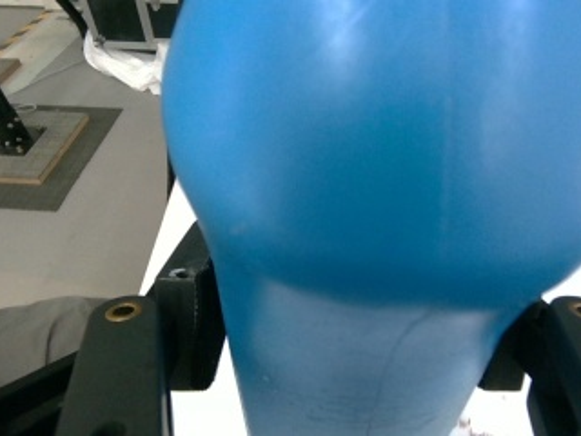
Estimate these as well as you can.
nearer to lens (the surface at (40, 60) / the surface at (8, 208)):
the surface at (8, 208)
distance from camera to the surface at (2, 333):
15.3 in
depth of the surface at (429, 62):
1.5 in
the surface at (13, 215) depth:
50.4 in
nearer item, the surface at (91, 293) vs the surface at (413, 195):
the surface at (413, 195)
